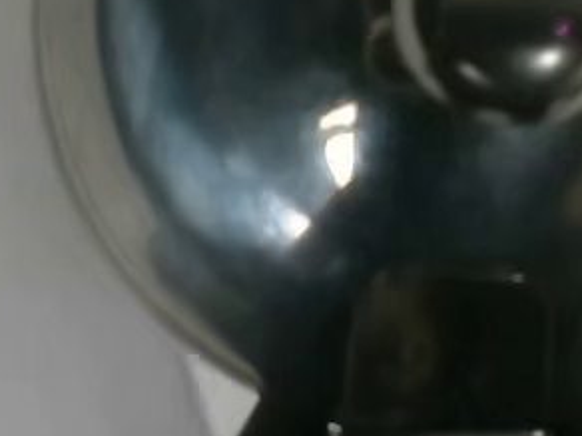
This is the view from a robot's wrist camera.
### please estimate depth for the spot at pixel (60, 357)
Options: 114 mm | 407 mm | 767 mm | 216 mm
407 mm

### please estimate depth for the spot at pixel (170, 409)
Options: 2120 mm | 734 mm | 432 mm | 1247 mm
432 mm

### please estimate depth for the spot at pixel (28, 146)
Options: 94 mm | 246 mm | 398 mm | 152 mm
398 mm

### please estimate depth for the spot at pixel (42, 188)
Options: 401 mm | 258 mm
401 mm

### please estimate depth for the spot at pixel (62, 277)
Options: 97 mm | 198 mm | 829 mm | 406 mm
406 mm

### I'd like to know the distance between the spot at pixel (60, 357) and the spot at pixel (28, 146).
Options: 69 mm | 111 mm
69 mm

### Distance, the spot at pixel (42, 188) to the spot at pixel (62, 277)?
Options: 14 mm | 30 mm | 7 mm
30 mm

